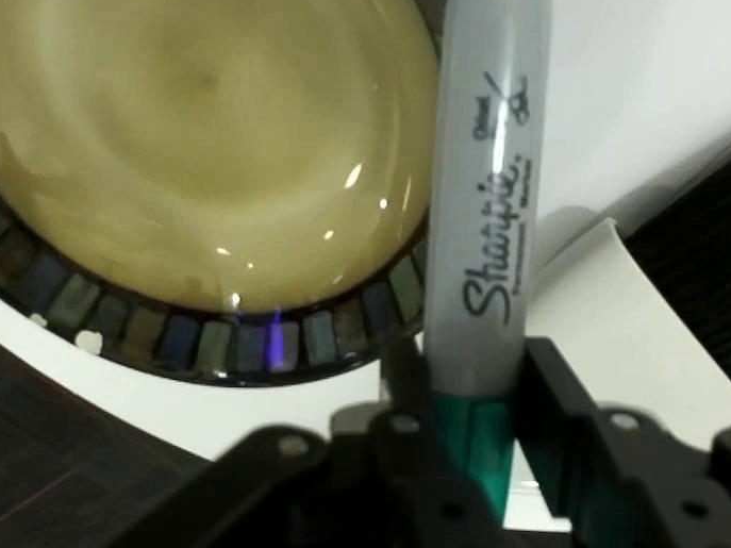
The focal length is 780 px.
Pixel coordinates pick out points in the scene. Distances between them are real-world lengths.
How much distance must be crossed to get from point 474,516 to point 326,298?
7.89 inches

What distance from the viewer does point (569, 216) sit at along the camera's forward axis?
0.295m

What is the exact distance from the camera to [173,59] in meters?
0.267

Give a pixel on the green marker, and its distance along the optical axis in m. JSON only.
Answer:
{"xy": [486, 162], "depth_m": 0.148}

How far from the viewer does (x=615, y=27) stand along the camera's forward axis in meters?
0.249

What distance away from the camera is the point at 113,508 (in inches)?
76.95

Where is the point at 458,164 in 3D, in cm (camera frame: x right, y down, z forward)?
(1.7, -2.1, 15.0)

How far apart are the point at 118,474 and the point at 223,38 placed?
5.818 ft

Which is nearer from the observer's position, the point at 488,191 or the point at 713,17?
the point at 488,191

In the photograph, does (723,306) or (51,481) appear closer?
(723,306)

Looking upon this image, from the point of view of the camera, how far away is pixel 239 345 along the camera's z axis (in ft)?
0.988

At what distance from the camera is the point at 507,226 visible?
0.493ft

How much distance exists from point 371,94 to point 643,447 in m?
0.169

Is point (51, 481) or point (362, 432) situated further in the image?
point (51, 481)

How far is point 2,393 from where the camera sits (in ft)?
5.569

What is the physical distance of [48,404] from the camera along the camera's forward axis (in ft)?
5.598

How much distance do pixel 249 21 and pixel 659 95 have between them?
135mm

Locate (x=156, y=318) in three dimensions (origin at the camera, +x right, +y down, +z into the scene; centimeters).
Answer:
(-8.3, 1.8, 30.5)
